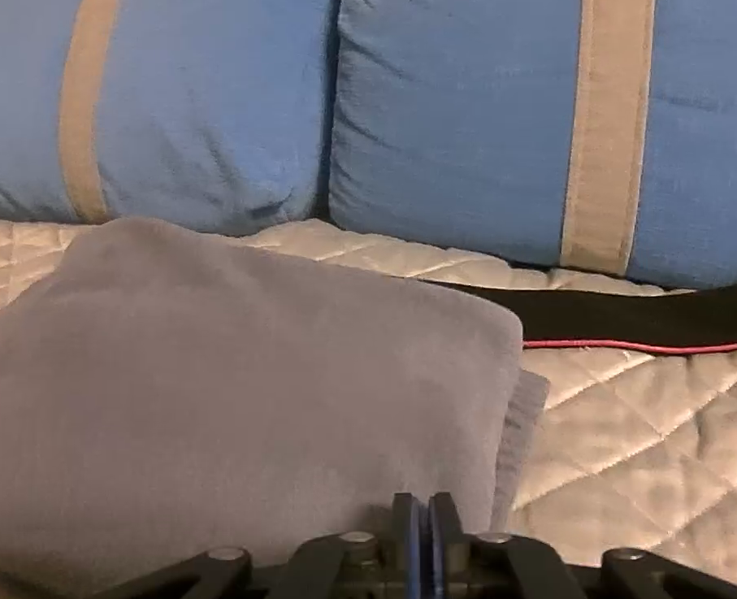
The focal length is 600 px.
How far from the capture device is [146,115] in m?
0.439

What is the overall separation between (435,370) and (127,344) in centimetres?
11.8

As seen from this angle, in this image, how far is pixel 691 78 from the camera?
318 millimetres

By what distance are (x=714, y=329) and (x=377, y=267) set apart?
0.206 meters

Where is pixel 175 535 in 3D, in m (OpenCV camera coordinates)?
(-0.052, 0.061, 0.146)

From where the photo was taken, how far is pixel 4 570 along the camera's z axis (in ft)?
0.473

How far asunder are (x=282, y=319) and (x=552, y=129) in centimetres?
22.2

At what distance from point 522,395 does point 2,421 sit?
7.76 inches

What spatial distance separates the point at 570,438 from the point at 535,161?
187mm

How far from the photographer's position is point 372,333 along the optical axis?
225 millimetres

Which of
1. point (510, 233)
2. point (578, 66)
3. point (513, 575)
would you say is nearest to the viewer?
point (513, 575)

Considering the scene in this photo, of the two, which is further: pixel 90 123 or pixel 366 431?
pixel 90 123

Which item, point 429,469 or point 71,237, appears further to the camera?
point 71,237

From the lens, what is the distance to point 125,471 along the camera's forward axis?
0.163m

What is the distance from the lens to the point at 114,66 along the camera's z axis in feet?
1.439

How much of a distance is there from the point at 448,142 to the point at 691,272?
0.178 metres

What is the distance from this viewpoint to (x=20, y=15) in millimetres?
449

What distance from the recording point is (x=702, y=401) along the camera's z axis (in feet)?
0.869

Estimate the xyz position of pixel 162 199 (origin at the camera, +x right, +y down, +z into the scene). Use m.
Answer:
(-0.165, -0.082, 0.460)

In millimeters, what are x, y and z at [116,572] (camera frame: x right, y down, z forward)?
(-68, 69, 138)

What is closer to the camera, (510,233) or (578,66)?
(578,66)

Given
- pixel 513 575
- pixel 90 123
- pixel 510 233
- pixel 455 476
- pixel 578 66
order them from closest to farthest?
pixel 513 575
pixel 455 476
pixel 578 66
pixel 510 233
pixel 90 123

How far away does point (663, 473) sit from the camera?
0.753ft
